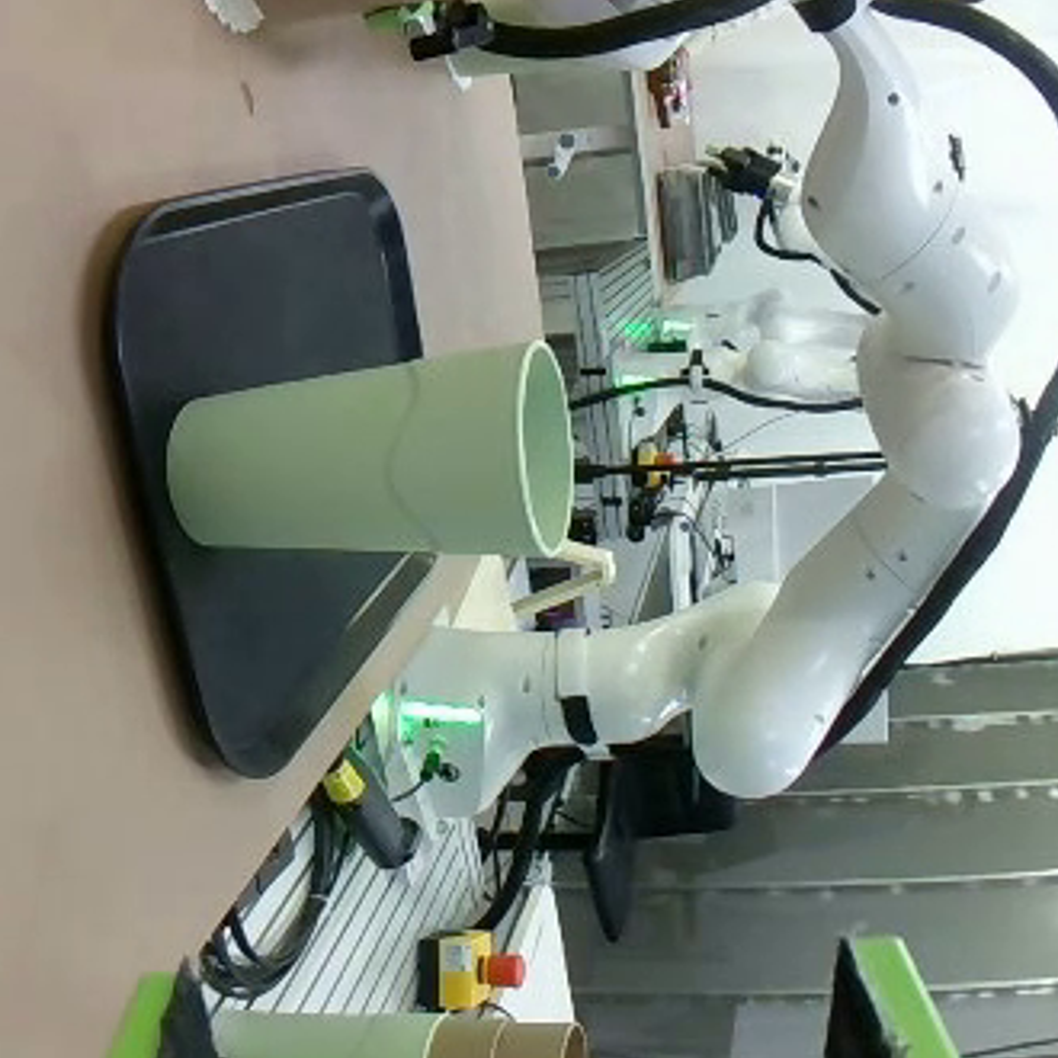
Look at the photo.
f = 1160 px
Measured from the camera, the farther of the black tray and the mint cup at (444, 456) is the black tray.
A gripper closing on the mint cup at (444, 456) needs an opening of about 7.0 centimetres.
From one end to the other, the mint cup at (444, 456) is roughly 16.8 centimetres.
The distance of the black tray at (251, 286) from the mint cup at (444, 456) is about 20.3 centimetres.
